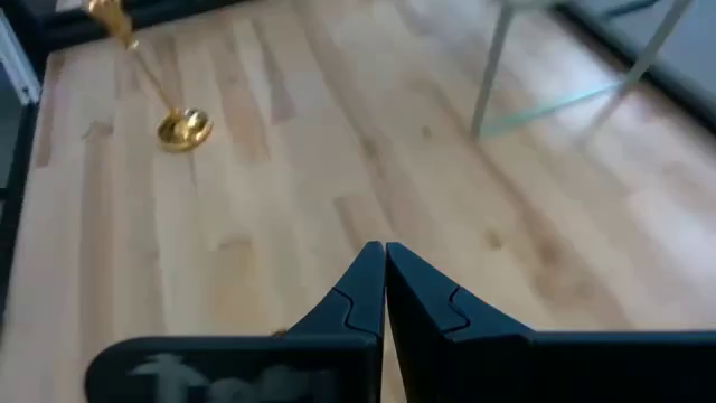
Estimate depth: the point at [462, 314]. Report lengths in centimeters. A rough figure will do.
=> 7 centimetres
What's the distance from my viewpoint to the point at [41, 34] in centimeters? A rough figure will do.
=> 52 centimetres
What's the distance between the point at [385, 141] and the point at [199, 74] in centimeters? A rough figure will do.
=> 28 centimetres
how far away is the point at [86, 147] from the camera in this shot
Report lengths in centimeters. A rough figure will do.
=> 43 centimetres
Measure the point at [244, 231] to the point at [58, 315], straight line. Report lengths in centimeters. A rough figure will do.
=> 18 centimetres
Depth to the point at [199, 74], please. Report lengths in centimeters. A rough figure will do.
=> 50 centimetres
What is the distance between the point at [86, 147] and the point at [41, 34], measured point to point in centimeters? A rough figure will do.
=> 24 centimetres
So is the point at [385, 141] further from the camera than 100 centimetres, would you say?
=> no
